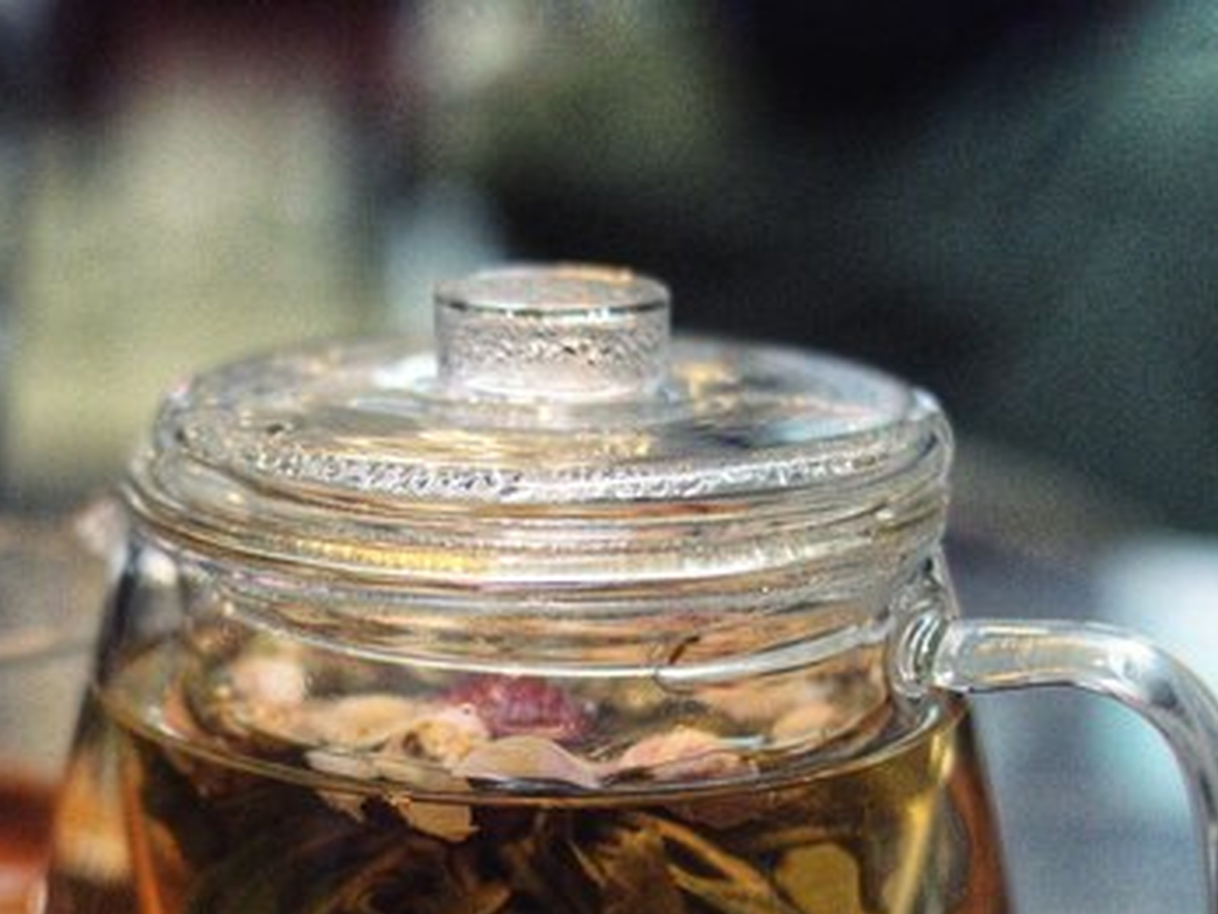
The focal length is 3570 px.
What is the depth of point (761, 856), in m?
0.392
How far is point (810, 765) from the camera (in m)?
0.398
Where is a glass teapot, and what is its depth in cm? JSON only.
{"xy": [575, 835], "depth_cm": 38.8}
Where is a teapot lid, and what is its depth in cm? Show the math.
Location: (547, 449)
Opposite edges: (148, 449), (946, 449)
Size in pixels = 946 - 148 = 798 px
Actual size ~ 9.0 cm
Distance from the camera = focal length * actual size / size in pixels = 3570 * 9.0 / 798 = 40.3 cm
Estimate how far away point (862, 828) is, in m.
0.400
